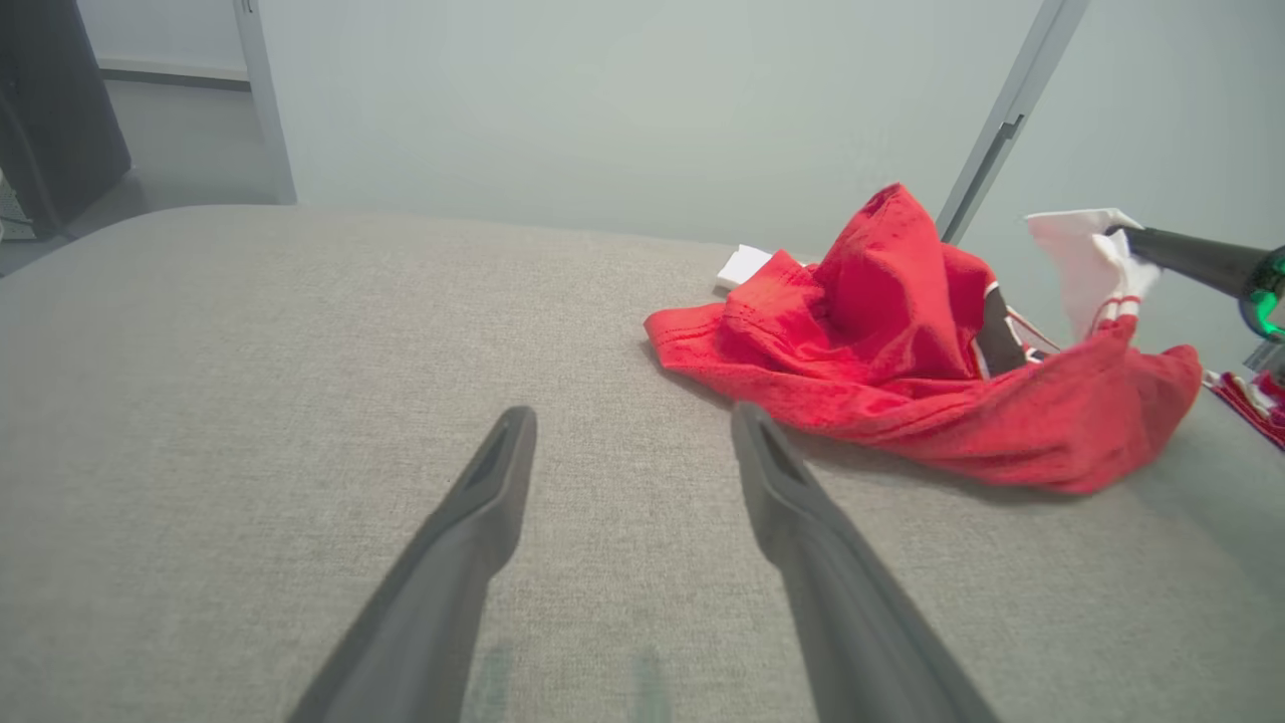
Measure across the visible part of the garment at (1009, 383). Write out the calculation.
True span ≈ 23.9 cm
Edge pixels: (762, 267), (1158, 453)
Span in the image = √((1158 − 762)² + (453 − 267)²) = 438 px
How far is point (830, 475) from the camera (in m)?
0.219
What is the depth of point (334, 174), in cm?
64.0
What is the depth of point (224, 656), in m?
0.133
